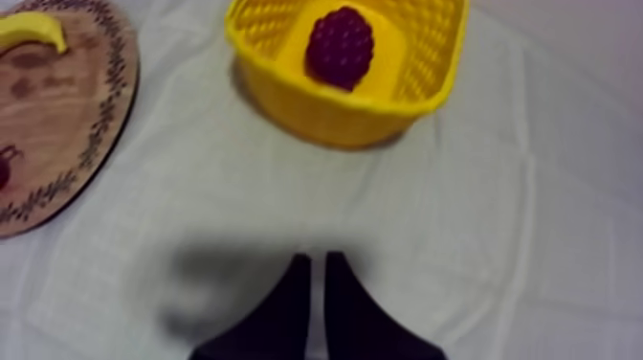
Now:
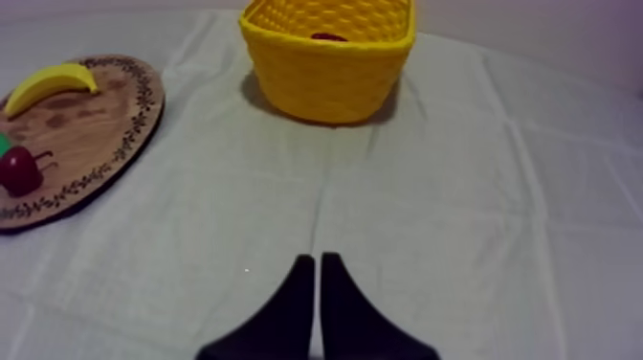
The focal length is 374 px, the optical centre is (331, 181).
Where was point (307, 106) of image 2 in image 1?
[302, 127]
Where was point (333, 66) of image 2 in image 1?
[338, 112]
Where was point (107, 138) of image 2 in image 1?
[74, 128]
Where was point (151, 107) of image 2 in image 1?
[122, 92]
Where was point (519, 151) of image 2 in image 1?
[525, 206]
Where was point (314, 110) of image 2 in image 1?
[309, 132]
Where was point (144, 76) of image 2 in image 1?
[118, 35]
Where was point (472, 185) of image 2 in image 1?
[461, 248]
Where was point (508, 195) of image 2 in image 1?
[494, 265]
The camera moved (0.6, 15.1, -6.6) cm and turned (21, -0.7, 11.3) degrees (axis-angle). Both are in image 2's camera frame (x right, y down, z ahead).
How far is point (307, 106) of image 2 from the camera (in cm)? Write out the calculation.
Match in image 1: (302, 127)
Lens distortion: small
With the camera's turn undone = (302, 127) rotated by (-21, 0.7, -11.3) degrees = (310, 271)
Disparity in y = 271 - 106 = 165 px
Pixels from centre = 271 - 181 = 90 px
Depth = (focal length × move down - pixels from centre × move ahead) / disparity = (374 × 15.1 - 90 × (-6.6)) / 165 = (5647.4 - (-594)) / 165 = 6241.4 / 165 = 37.8 cm
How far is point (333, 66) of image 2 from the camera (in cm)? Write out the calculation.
Match in image 1: (338, 112)
Lens distortion: small
With the camera's turn undone = (338, 112) rotated by (-21, 0.7, -11.3) degrees = (343, 249)
Disparity in y = 249 - 66 = 183 px
Pixels from centre = 249 - 181 = 68 px
Depth = (focal length × move down - pixels from centre × move ahead) / disparity = (374 × 15.1 - 68 × (-6.6)) / 183 = (5647.4 - (-448.8)) / 183 = 6096.2 / 183 = 33.3 cm
